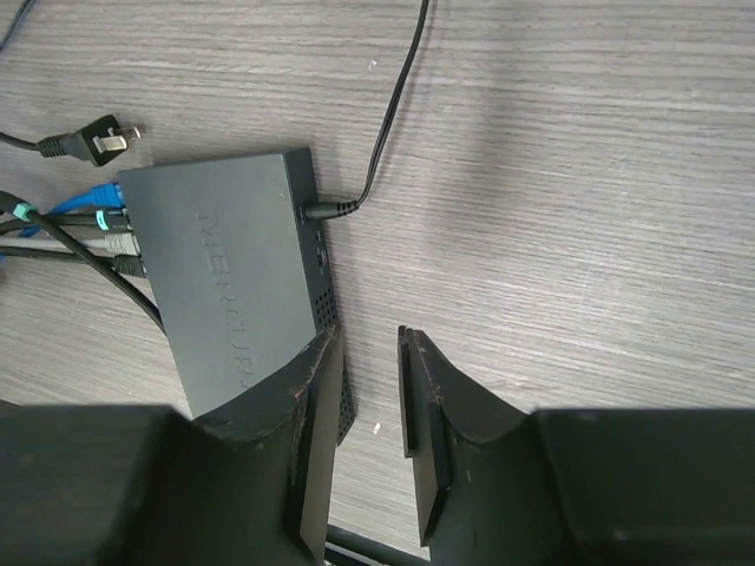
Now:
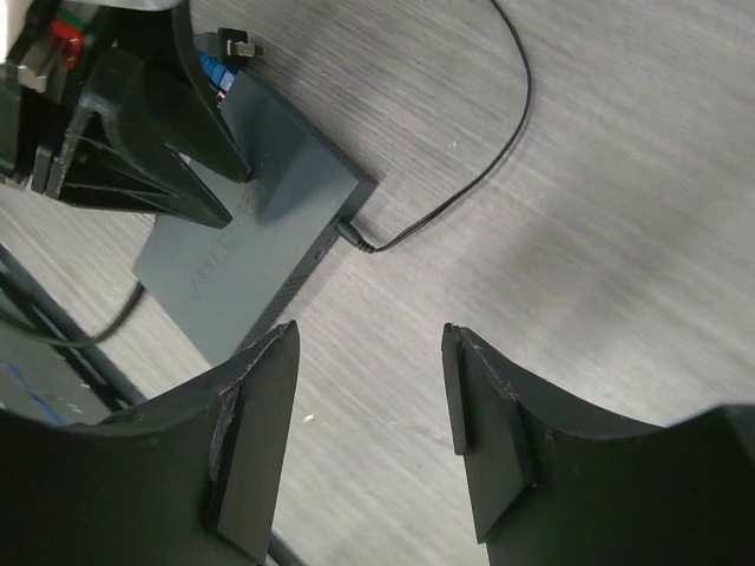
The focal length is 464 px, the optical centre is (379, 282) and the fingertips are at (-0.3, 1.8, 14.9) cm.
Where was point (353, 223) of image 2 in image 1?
[321, 200]
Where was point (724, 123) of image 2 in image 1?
out of view
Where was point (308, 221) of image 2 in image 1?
[276, 233]
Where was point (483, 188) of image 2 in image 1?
[413, 92]
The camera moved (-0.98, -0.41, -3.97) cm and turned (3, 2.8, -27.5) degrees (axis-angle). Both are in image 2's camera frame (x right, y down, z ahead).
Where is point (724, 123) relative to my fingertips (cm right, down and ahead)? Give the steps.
Same point in image 1: out of view, so can't triangulate
Depth by eye ≈ 19.5 cm
Right of the camera ≈ 14.7 cm
Down from the camera ≈ -6.8 cm
Offset = (right, down, depth) − fingertips = (14.7, -6.8, 19.5) − (-0.3, 1.8, 14.9) = (15.0, -8.6, 4.6) cm
Would the fingertips close on that exact spot? no
